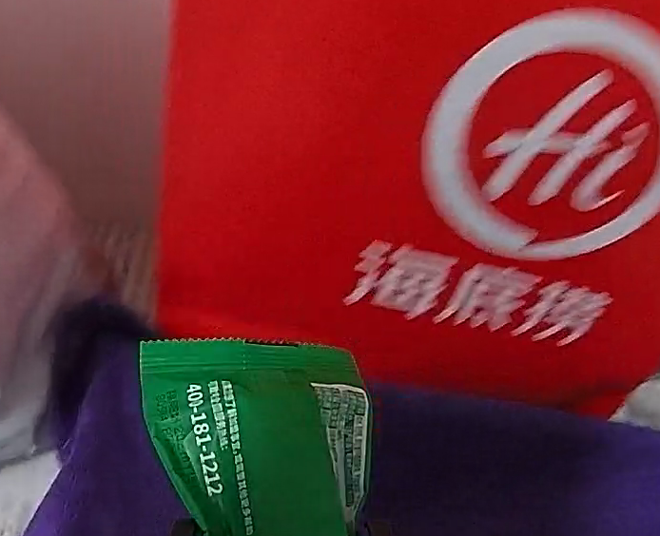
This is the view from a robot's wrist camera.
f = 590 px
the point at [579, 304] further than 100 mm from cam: Yes
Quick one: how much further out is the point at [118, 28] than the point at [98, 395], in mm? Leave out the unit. 45
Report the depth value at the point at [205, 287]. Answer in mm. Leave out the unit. 201
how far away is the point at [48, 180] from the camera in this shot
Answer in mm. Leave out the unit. 184
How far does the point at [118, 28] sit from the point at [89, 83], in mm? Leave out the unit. 31
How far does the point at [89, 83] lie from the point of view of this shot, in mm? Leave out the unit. 252
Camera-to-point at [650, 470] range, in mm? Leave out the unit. 251
